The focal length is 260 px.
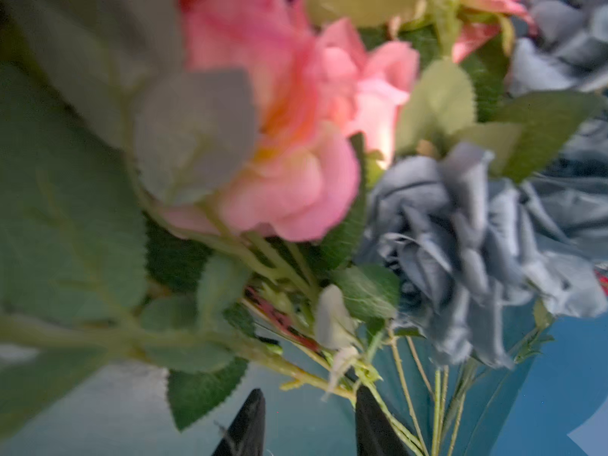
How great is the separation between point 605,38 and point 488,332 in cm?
10.6

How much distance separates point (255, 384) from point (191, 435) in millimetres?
37

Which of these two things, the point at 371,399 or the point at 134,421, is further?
the point at 134,421

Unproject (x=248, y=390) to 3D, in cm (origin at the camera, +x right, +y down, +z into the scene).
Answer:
(-3.1, 8.5, 13.8)

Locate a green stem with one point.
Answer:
(305, 379)

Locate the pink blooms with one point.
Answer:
(286,157)

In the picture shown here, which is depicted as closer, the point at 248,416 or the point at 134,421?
the point at 248,416

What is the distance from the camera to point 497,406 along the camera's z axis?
0.404 m

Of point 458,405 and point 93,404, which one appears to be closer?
point 93,404

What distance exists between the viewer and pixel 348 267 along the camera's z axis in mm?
98

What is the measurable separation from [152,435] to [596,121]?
242 millimetres

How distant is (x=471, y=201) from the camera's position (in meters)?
0.085

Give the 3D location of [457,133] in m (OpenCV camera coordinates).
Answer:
(0.058, -0.033, 0.098)

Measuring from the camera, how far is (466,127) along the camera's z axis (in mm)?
95

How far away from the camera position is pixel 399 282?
10.8 cm

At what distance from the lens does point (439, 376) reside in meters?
0.230

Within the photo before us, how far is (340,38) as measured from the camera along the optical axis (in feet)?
0.268

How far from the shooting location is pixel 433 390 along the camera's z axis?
251mm

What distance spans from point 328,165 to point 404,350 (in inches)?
8.05
